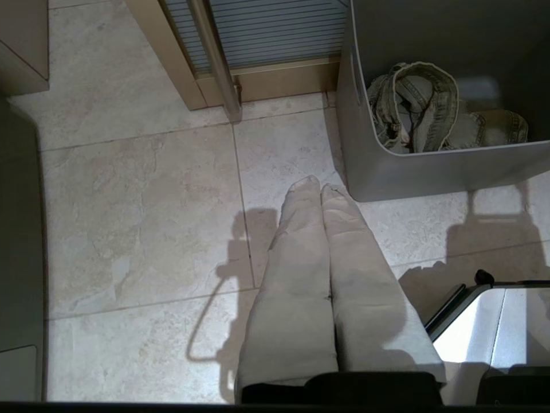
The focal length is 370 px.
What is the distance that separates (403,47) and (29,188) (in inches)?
29.33

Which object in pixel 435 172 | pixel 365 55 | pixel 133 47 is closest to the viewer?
pixel 435 172

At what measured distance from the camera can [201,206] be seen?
751mm

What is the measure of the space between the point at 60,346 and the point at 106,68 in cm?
58.7

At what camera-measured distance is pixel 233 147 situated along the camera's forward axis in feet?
2.54

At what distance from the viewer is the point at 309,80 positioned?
0.74m

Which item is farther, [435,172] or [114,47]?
[114,47]

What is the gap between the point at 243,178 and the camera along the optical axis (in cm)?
75.9

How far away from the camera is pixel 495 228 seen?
74.0 cm

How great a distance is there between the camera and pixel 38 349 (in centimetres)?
67.9

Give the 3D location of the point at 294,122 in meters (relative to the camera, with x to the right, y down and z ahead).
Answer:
(0.038, -0.176, 0.782)

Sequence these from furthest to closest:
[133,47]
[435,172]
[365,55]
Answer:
[133,47] > [365,55] > [435,172]

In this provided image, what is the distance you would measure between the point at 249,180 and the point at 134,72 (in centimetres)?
36.0

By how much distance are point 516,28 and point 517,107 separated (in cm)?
14.8

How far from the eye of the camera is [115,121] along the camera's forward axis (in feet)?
2.65

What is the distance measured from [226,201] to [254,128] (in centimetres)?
16.5

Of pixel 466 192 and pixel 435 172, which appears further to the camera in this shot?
pixel 466 192

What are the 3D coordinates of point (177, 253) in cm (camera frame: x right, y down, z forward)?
(-19.3, 9.3, 73.2)

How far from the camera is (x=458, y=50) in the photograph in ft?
2.27

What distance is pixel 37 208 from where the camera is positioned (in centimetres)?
73.0

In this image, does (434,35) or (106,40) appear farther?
(106,40)

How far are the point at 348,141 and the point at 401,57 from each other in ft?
0.66

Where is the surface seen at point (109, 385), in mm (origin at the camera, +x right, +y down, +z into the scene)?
(-307, 331, 686)
